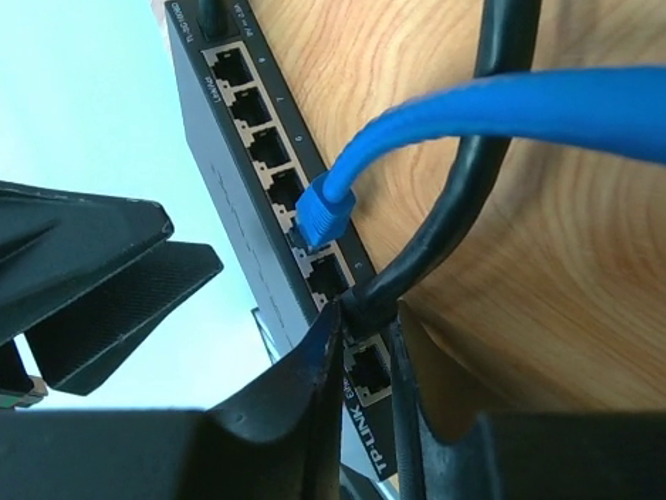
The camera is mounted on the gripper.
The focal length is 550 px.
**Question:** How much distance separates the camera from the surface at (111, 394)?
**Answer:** 0.522 m

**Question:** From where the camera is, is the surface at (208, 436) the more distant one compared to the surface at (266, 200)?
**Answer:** No

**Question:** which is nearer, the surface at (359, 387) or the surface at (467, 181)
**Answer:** The surface at (467, 181)

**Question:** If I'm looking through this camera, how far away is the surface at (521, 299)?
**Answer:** 0.095 m

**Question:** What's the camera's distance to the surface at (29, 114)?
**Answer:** 0.438 m

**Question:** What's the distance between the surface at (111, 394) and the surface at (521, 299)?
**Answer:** 0.504 m

